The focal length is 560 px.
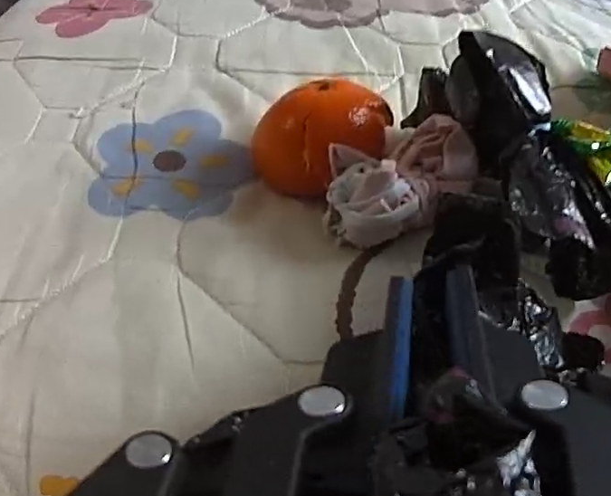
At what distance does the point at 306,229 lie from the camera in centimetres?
21.9

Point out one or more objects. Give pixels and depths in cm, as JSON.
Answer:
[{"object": "bed quilt", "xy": [17, 264], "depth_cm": 20.3}, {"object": "crumpled tissue", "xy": [393, 186], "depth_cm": 19.6}, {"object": "orange", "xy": [320, 132], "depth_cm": 21.9}]

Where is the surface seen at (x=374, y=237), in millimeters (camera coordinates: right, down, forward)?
(25, -4, 203)

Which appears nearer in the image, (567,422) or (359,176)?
(567,422)

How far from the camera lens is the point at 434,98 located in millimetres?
229

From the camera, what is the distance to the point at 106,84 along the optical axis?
287 mm

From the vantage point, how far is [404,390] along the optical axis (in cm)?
8.7

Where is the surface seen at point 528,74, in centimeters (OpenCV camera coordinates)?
(8.5, -6.6, 19.4)

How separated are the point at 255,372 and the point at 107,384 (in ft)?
0.162

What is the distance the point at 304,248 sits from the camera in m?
0.211

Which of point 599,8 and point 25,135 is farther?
point 599,8

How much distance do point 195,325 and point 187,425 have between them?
38 mm

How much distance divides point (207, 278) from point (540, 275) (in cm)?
12.5

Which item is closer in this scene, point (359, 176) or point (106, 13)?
point (359, 176)

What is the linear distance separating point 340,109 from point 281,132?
27 millimetres

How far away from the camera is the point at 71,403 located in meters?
0.165

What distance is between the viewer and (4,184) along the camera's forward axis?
23.3 cm

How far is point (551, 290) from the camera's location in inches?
7.66
